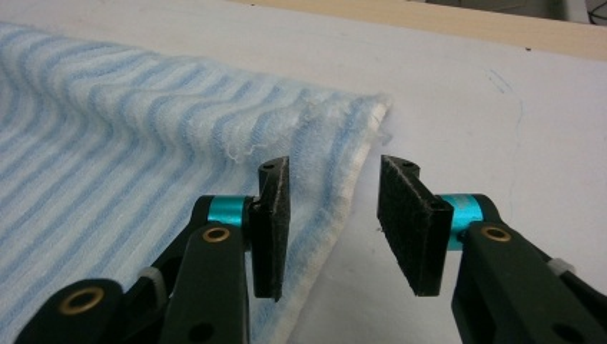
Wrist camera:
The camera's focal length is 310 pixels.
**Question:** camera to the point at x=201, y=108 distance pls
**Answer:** roughly 16.2cm

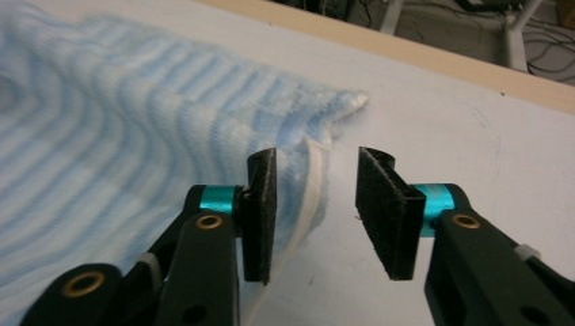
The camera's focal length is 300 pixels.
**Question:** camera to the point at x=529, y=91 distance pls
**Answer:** roughly 22.5cm

